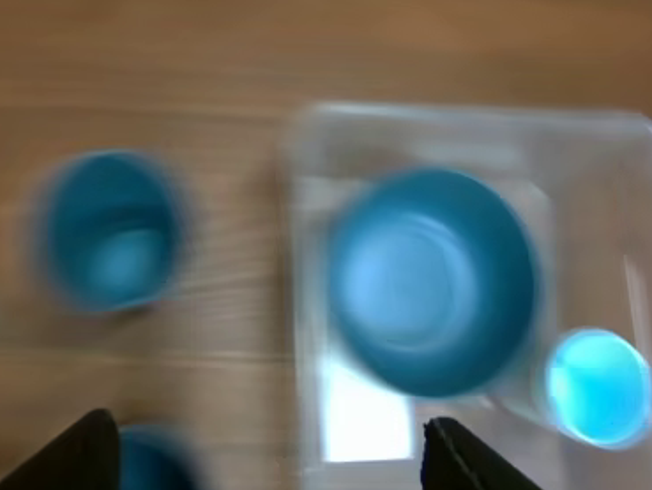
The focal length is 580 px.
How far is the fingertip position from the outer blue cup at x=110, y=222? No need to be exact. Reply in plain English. Straight-line range from the fingertips to the outer blue cup at x=110, y=222: 341 mm.
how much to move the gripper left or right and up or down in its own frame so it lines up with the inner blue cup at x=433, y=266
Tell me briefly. Move 133 mm right and 164 mm down.
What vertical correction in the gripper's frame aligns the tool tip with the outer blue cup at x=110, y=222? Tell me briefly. It's 101 mm down.
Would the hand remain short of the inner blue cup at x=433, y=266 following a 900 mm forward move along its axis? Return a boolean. false
